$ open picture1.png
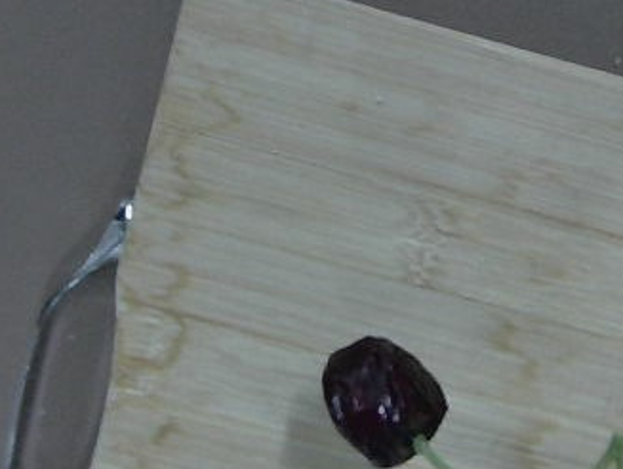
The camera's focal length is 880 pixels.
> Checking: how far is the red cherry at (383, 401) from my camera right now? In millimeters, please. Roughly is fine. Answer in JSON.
{"estimate_mm": 192}
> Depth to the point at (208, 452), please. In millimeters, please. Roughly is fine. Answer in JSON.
{"estimate_mm": 232}
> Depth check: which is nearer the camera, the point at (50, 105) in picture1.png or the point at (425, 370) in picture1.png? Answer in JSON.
{"estimate": "point at (425, 370) in picture1.png"}
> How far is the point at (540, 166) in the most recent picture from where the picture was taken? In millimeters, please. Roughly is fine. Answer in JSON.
{"estimate_mm": 213}
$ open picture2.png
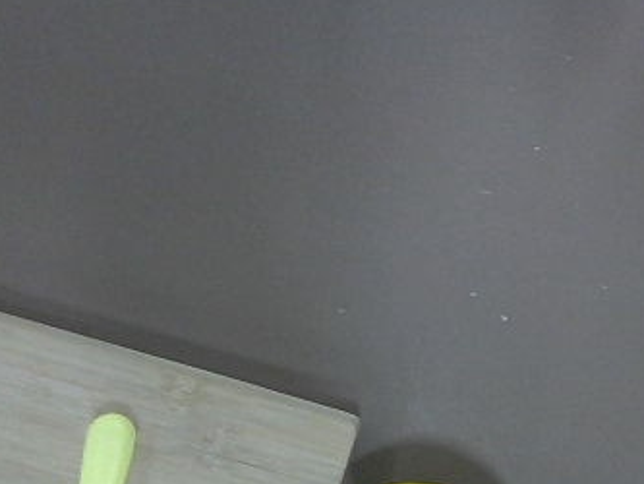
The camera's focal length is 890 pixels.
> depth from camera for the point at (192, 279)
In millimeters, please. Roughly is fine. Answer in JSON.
{"estimate_mm": 437}
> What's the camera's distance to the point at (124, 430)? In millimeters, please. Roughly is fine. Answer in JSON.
{"estimate_mm": 424}
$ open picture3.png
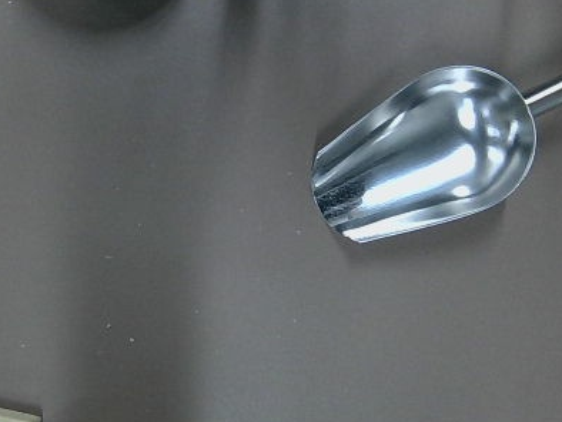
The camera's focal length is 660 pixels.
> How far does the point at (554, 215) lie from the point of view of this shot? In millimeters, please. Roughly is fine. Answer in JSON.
{"estimate_mm": 483}
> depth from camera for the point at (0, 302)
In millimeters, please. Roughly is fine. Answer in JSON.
{"estimate_mm": 466}
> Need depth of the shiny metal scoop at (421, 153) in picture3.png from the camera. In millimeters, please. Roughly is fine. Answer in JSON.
{"estimate_mm": 458}
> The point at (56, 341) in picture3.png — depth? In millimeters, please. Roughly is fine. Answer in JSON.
{"estimate_mm": 466}
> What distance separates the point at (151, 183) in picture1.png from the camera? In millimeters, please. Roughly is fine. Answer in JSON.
{"estimate_mm": 222}
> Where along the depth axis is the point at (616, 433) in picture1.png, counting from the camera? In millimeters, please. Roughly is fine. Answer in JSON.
{"estimate_mm": 221}
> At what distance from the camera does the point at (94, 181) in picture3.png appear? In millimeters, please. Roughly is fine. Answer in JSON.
{"estimate_mm": 473}
